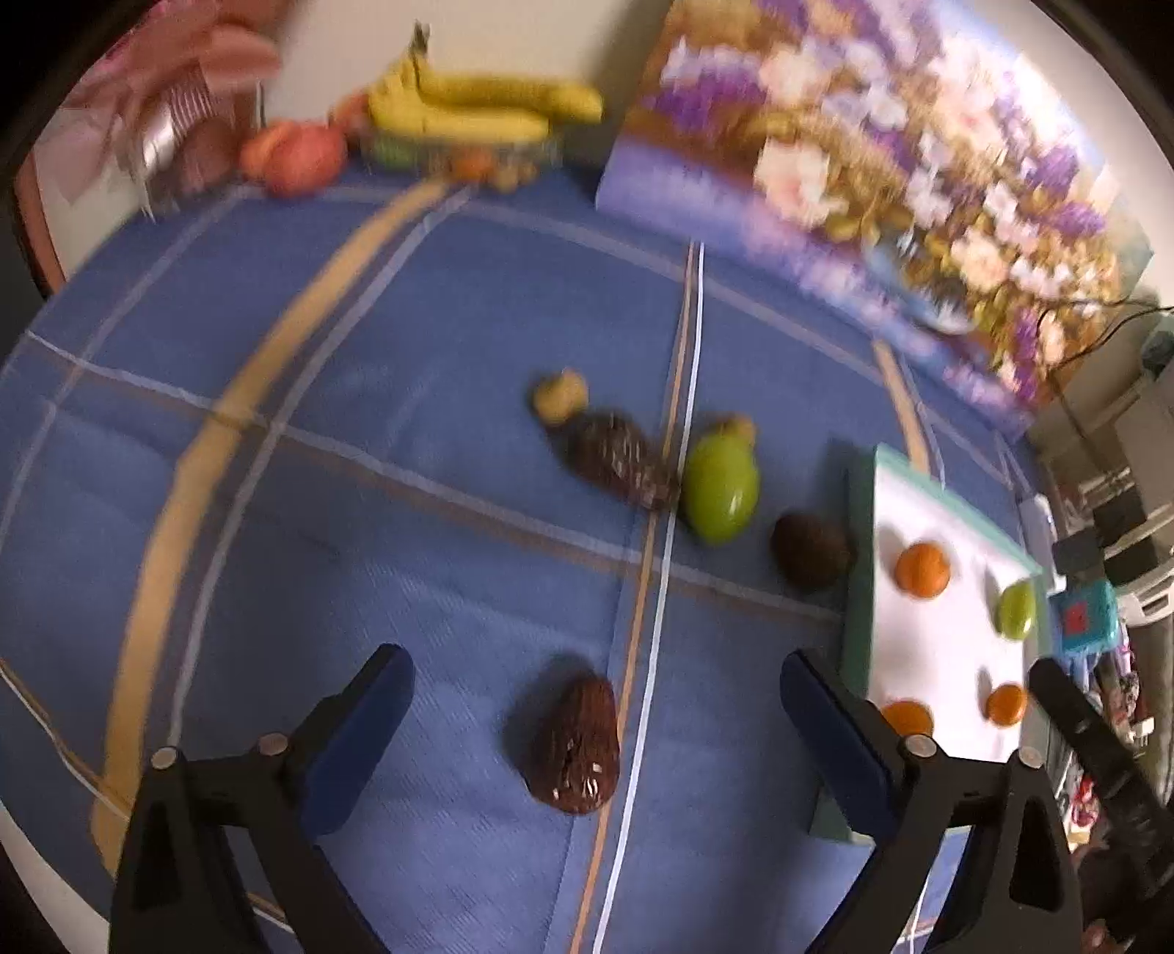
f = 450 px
The true length of the green fruit near (x=719, y=488), not its pixel size, is 5.2 cm.
From the viewpoint of this photo, the wrinkled brown date near (x=572, y=773) is 13.5 cm away.
Relative to the camera, the green fruit near (x=719, y=488) sits at a depth of 19.2 cm.
